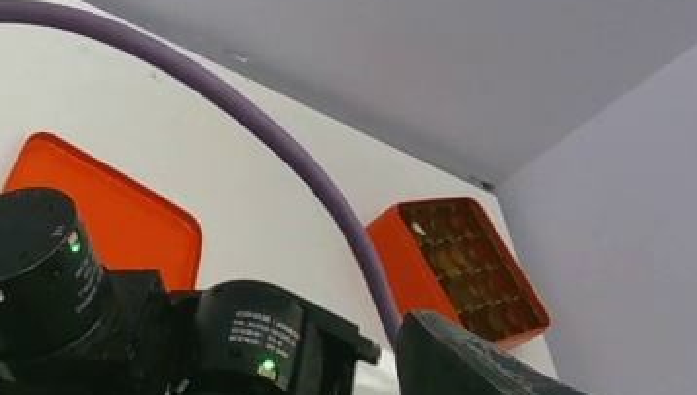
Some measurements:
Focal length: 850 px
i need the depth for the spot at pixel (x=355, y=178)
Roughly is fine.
1.05 meters
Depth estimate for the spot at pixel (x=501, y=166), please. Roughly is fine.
1.28 meters
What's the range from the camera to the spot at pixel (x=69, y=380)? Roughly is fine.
0.32 meters
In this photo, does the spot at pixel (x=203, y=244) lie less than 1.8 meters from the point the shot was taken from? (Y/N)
Y
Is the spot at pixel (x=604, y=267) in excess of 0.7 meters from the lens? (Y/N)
Y
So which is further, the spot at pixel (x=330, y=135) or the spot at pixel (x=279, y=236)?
the spot at pixel (x=330, y=135)
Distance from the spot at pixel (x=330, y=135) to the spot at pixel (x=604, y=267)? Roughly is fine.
0.39 meters
